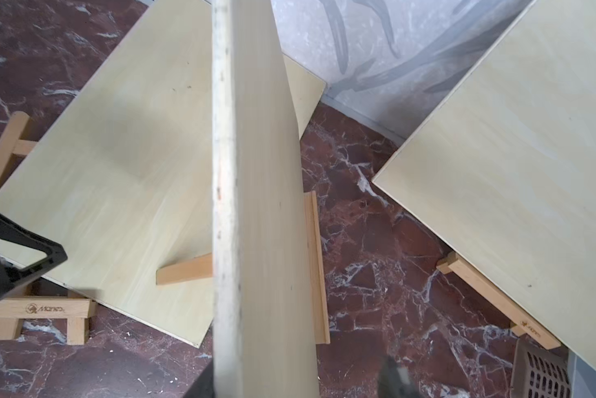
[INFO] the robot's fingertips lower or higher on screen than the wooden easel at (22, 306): lower
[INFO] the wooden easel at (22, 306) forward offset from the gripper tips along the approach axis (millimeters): 166
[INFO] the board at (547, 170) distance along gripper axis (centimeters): 24
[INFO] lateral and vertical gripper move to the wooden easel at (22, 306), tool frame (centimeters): 32 to the left, 14 down
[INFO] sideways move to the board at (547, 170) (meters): 0.28 to the right
